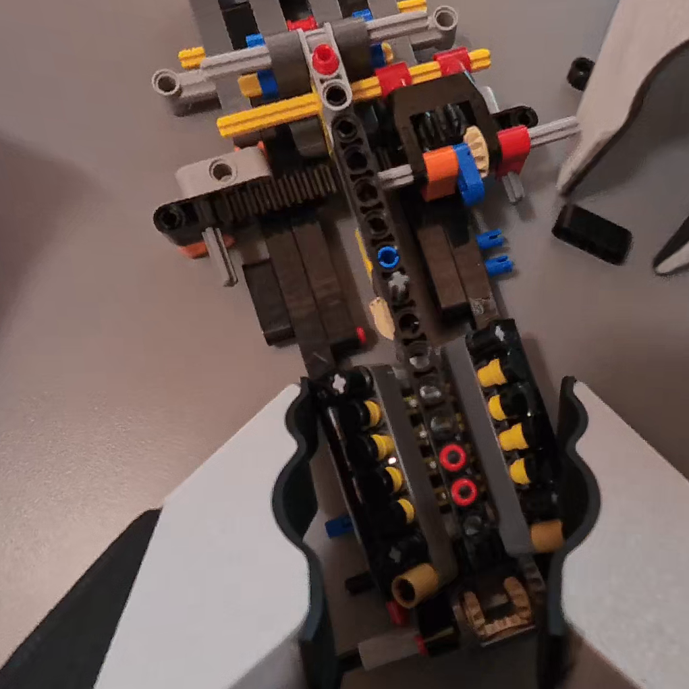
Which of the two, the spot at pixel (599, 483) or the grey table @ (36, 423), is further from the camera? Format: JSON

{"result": "grey table @ (36, 423)"}

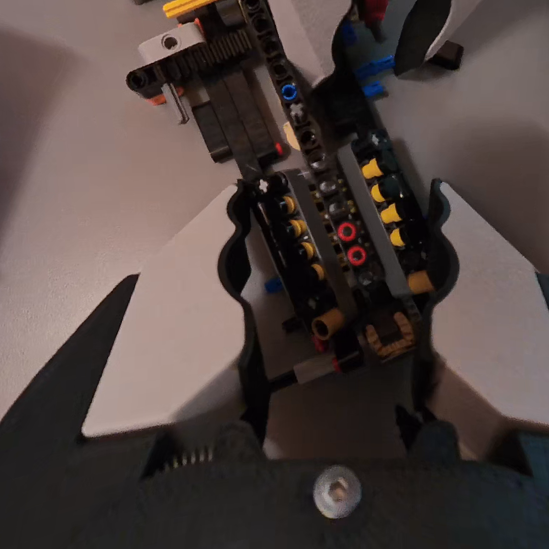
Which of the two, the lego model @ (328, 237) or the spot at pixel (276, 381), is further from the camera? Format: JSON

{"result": "spot at pixel (276, 381)"}

